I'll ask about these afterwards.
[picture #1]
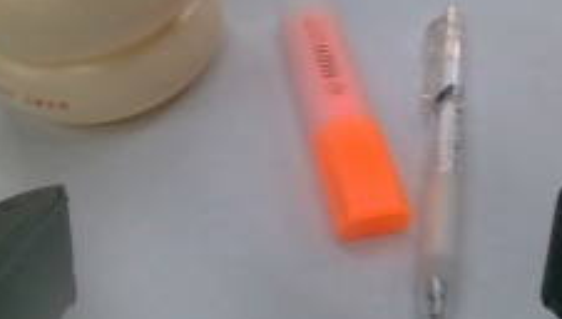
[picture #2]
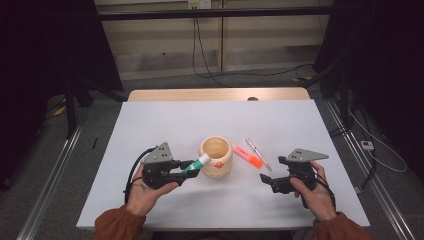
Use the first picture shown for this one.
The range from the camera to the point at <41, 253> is 6.7 cm.
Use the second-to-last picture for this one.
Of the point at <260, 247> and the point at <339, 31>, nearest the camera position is the point at <260, 247>.
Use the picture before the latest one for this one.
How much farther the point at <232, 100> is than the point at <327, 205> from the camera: 3.5 cm.
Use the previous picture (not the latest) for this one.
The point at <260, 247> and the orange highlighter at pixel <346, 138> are 4.7 cm apart.
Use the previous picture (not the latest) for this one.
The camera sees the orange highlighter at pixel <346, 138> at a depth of 18.4 cm.
